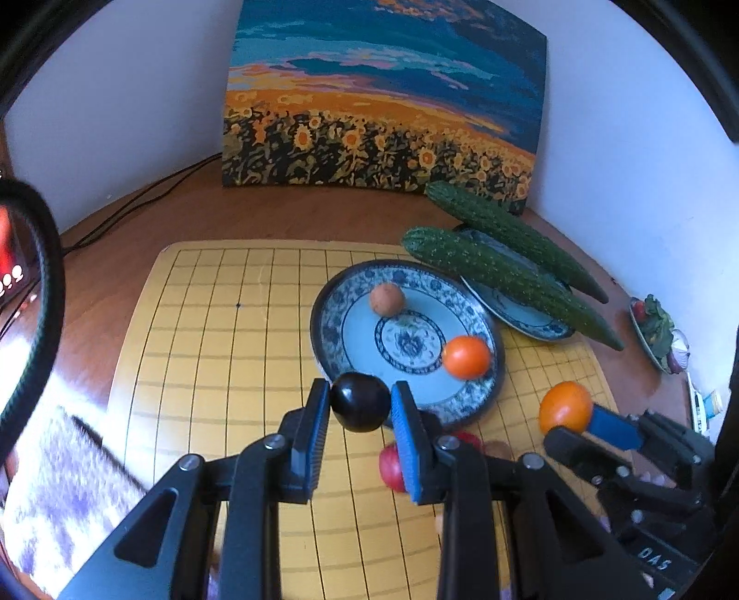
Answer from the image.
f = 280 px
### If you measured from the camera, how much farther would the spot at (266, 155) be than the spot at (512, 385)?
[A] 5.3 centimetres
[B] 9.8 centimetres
B

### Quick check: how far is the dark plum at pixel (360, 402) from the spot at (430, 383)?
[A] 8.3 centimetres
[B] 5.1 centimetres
A

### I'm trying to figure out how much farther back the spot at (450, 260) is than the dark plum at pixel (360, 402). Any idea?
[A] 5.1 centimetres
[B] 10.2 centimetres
B

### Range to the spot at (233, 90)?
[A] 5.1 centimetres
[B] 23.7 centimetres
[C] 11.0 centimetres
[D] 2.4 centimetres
B

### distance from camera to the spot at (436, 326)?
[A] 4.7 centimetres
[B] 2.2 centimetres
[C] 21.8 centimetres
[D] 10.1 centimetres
C

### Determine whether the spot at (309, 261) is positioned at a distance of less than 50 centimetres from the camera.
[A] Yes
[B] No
A

